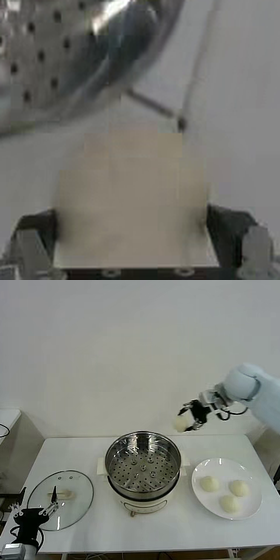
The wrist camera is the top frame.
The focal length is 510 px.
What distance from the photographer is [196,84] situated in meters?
0.65

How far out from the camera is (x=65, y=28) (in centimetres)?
38.3

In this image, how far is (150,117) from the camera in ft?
1.99

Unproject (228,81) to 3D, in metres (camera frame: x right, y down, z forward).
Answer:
(0.106, -0.070, 0.610)

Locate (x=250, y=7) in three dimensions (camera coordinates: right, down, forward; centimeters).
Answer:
(13.8, -16.8, 63.4)

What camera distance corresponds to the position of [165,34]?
0.35 m

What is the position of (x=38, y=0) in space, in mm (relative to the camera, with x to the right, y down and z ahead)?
(-77, -106, 374)

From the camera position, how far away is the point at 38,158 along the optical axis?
0.52 meters

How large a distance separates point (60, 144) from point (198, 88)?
206 mm

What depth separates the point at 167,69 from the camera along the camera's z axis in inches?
24.65

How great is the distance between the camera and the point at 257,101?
0.56 m

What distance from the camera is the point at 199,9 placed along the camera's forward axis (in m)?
0.66

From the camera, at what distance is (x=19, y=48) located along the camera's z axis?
1.196 feet

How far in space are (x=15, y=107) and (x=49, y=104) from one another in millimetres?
24
